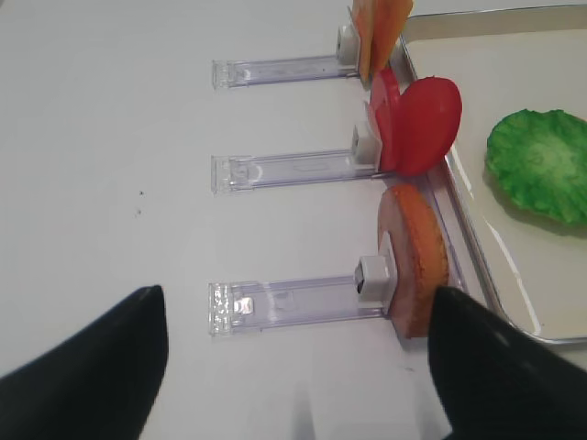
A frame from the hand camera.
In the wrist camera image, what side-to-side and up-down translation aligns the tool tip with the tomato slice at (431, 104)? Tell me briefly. Roughly 10.1 cm to the right and 1.5 cm up.
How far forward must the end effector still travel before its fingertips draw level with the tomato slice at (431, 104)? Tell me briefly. About 22.6 cm along the axis.
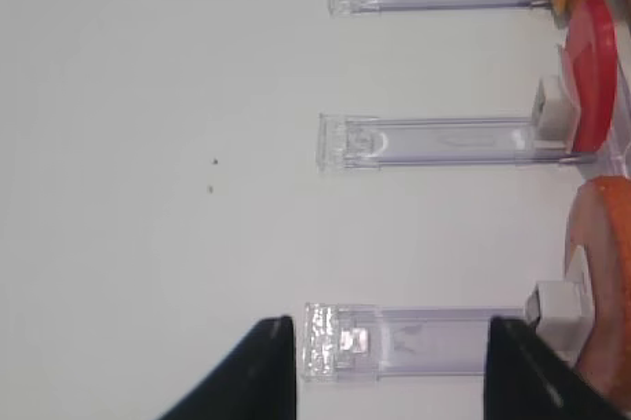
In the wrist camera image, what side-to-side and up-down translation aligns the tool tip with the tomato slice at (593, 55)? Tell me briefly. Roughly 10.3 cm to the right and 0.9 cm up.
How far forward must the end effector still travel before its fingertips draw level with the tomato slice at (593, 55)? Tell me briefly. About 22.9 cm along the axis.
